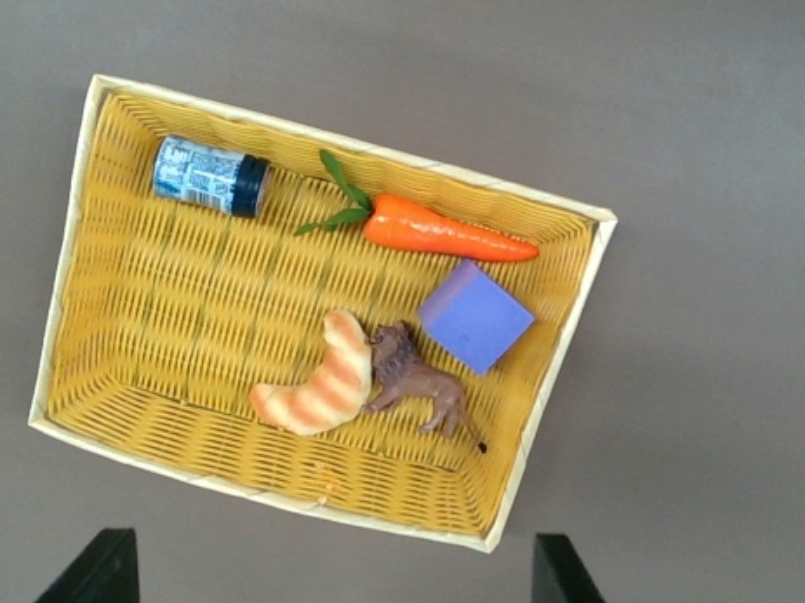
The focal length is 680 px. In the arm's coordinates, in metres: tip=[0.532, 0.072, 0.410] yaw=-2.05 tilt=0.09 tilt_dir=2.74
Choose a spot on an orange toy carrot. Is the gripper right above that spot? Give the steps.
Orange toy carrot: at (400, 223)
Spot straight below the gripper: (365, 277)
Gap right in the image ~ 0.028 m
Gap up in the image ~ 0.048 m
Image right, in the arm's axes = (cos(yaw), sin(yaw)) = (cos(-2.05), sin(-2.05)) = (-0.461, -0.887)
Image up, in the arm's axes = (-sin(yaw), cos(yaw)) = (0.887, -0.461)
Move = gap right * image right + gap up * image up = 0.028 * (-0.461, -0.887) + 0.048 * (0.887, -0.461) = (0.030, -0.047) m
Goal = tip + move = (0.532, 0.072) + (0.030, -0.047) = (0.562, 0.025) m
Length of the move = sqrt(0.030**2 + (-0.047)**2) = 0.056 m
Lined up (within 0.02 m)? 0.056 >= 0.02, so no
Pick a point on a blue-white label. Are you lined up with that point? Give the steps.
Blue-white label: at (195, 174)
Spot straight below the gripper: (365, 277)
Gap right in the image ~ -0.123 m
Gap up in the image ~ 0.086 m
Image right, in the arm's axes = (cos(yaw), sin(yaw)) = (cos(-2.05), sin(-2.05)) = (-0.461, -0.887)
Image up, in the arm's axes = (-sin(yaw), cos(yaw)) = (0.887, -0.461)
Move = gap right * image right + gap up * image up = -0.123 * (-0.461, -0.887) + 0.086 * (0.887, -0.461) = (0.133, 0.069) m
Goal = tip + move = (0.532, 0.072) + (0.133, 0.069) = (0.665, 0.141) m
Length of the move = sqrt(0.133**2 + 0.069**2) = 0.150 m
Lined up (within 0.02 m)? 0.150 >= 0.02, so no
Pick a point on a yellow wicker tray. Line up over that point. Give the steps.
Yellow wicker tray: at (183, 304)
Spot straight below the gripper: (365, 277)
Gap right in the image ~ -0.154 m
Gap up in the image ~ -0.021 m
Image right, in the arm's axes = (cos(yaw), sin(yaw)) = (cos(-2.05), sin(-2.05)) = (-0.461, -0.887)
Image up, in the arm's axes = (-sin(yaw), cos(yaw)) = (0.887, -0.461)
Move = gap right * image right + gap up * image up = -0.154 * (-0.461, -0.887) + (-0.021) * (0.887, -0.461) = (0.052, 0.146) m
Goal = tip + move = (0.532, 0.072) + (0.052, 0.146) = (0.584, 0.218) m
Length of the move = sqrt(0.052**2 + 0.146**2) = 0.155 m
Lined up to begin with (within 0.02 m)? 0.155 >= 0.02, so no
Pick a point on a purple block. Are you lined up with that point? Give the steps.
Purple block: at (470, 317)
Spot straight below the gripper: (365, 277)
Gap right in the image ~ 0.078 m
Gap up in the image ~ -0.020 m
Image right, in the arm's axes = (cos(yaw), sin(yaw)) = (cos(-2.05), sin(-2.05)) = (-0.461, -0.887)
Image up, in the arm's axes = (-sin(yaw), cos(yaw)) = (0.887, -0.461)
Move = gap right * image right + gap up * image up = 0.078 * (-0.461, -0.887) + (-0.020) * (0.887, -0.461) = (-0.054, -0.060) m
Goal = tip + move = (0.532, 0.072) + (-0.054, -0.060) = (0.478, 0.012) m
Length of the move = sqrt((-0.054)**2 + (-0.060)**2) = 0.081 m
Lined up (within 0.02 m)? 0.081 >= 0.02, so no
